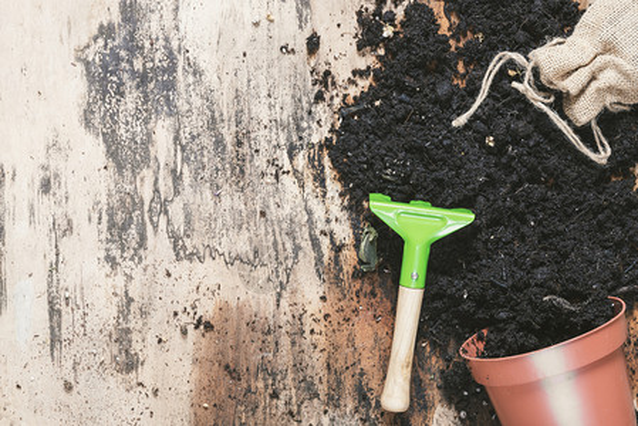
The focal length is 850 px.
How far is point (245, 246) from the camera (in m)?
0.79
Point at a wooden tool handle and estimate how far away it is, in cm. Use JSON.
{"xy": [402, 351], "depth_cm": 74.6}
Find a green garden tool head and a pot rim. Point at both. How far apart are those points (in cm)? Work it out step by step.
Green garden tool head: pixel (418, 230), depth ≈ 73.8 cm
Pot rim: pixel (544, 348), depth ≈ 69.8 cm
Gap across the image ≈ 13.8 cm
Depth gap = 73.8 − 69.8 = 4.0 cm
Straight-line distance = √(gap across the image² + depth gap²) = √(13.8² + 4.0²) = 14.4 cm
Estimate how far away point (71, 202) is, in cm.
79.6
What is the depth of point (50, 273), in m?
0.80
